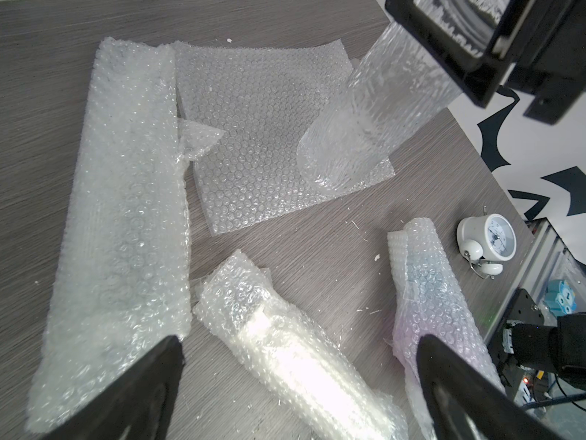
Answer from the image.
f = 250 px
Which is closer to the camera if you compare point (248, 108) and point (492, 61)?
point (492, 61)
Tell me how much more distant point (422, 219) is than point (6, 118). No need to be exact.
approx. 11 cm
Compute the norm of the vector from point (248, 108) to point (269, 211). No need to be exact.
approx. 15 cm
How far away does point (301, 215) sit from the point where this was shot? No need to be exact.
approx. 34 cm
